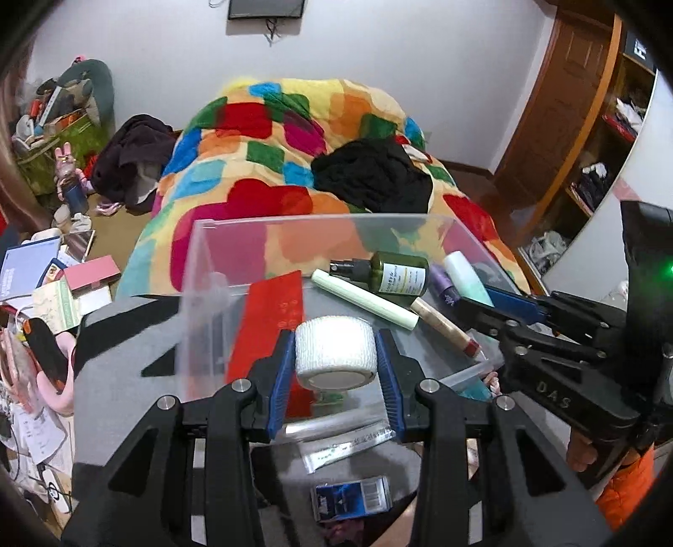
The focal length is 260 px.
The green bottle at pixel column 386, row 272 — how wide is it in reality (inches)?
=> Best guess: 1.6 in.
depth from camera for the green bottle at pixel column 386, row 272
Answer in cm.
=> Around 23.1 cm.
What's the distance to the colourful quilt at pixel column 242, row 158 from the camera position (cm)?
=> Roughly 52.5 cm from the viewpoint.
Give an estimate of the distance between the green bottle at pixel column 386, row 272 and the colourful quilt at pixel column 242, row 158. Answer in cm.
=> My estimate is 47.2 cm.
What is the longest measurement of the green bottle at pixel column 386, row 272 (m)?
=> Roughly 0.095 m at its longest.
